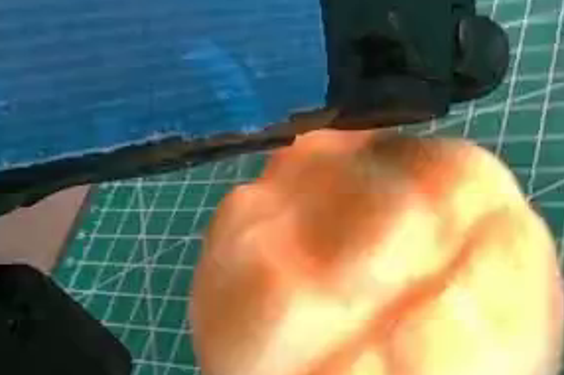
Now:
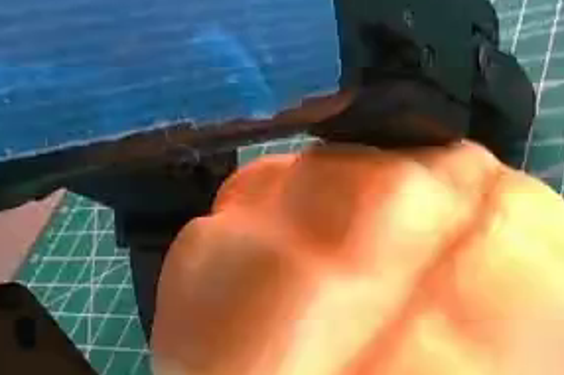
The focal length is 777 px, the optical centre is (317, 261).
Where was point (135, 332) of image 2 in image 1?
hidden
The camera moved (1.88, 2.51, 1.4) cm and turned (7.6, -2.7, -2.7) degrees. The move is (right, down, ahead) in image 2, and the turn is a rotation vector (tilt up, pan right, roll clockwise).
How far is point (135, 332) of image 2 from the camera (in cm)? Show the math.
Same point in image 1: hidden, so can't triangulate
Depth ~ 19.7 cm
